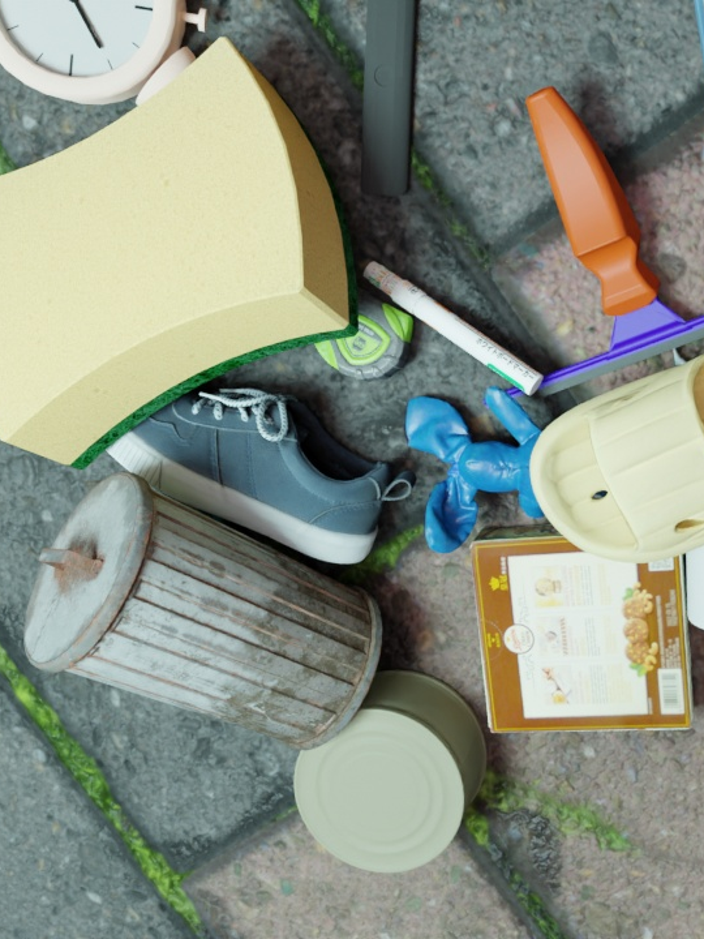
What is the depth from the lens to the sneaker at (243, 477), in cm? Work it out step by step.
Opposite edges: (122, 435), (374, 543)
True size across the view ≈ 19.1 cm
Apparent size = sqrt((374 - 122)^2 + (543 - 435)^2) = 274 px
Focal length ≈ 1200 px
Distance = focal length * true size / apparent size = 1200 * 19.1 / 274 = 83.6 cm
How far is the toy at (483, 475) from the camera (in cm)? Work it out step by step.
Opposite edges: (440, 398), (440, 553)
True size across the view ≈ 10.5 cm
Apparent size = 553 - 398 = 155 px
Distance = focal length * true size / apparent size = 1200 * 10.5 / 155 = 81.3 cm
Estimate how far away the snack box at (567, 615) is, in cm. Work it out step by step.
Opposite edges: (480, 628), (689, 628)
True size across the view ≈ 14.7 cm
Apparent size = 689 - 480 = 209 px
Distance = focal length * true size / apparent size = 1200 * 14.7 / 209 = 84.4 cm
